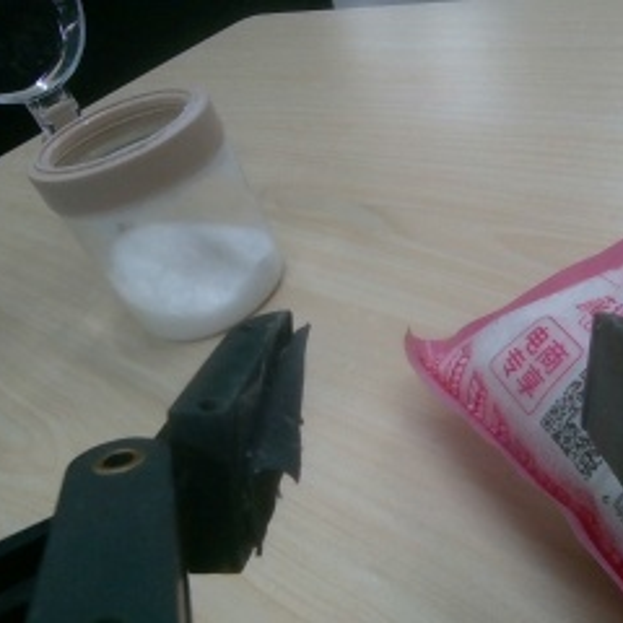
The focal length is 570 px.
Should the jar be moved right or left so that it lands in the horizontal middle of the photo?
right
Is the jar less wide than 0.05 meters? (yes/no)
no
